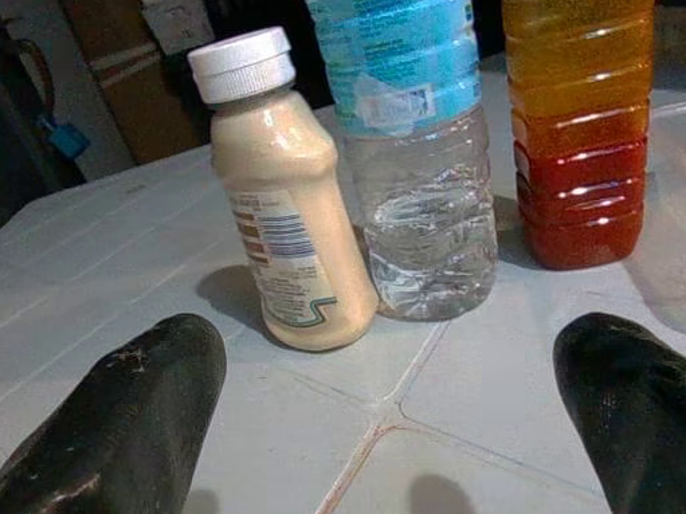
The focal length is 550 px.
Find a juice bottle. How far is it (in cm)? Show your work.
Position in the image: (577, 48)
Edges: (514, 132), (646, 132)
Span in the image = 646 - 514 = 132 px
Real span ≈ 5.6 cm
Depth = focal length · real span / span in the image = 550 · 5.6 / 132 = 23.3 cm
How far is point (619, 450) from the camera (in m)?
0.08
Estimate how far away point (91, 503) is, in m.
0.06
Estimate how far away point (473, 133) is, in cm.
22.6
